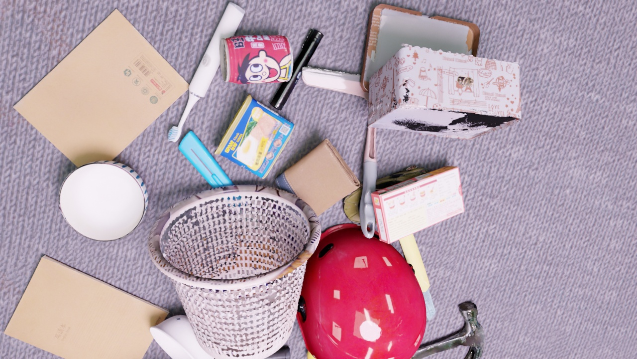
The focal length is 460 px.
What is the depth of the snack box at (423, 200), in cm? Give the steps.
Endpoints: (375, 220), (461, 189)
Physical span: about 14.1 cm
Span in the image = sqrt((461 - 375)^2 + (220 - 189)^2) = 91 px
Depth = focal length * physical span / span in the image = 460 * 14.1 / 91 = 71.3 cm
